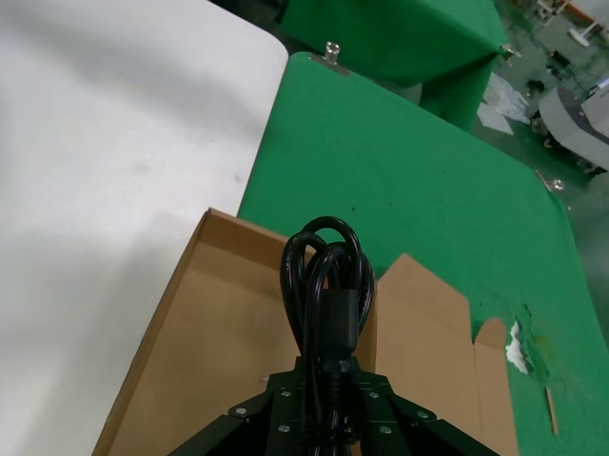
(1) depth from camera for the spot at pixel (551, 111)
Solution: 2506 mm
(2) How far does the spot at pixel (571, 203) lie from the point of view of this shot?
Solution: 2326 mm
(3) Estimate depth: the spot at pixel (564, 92).
Solution: 2592 mm
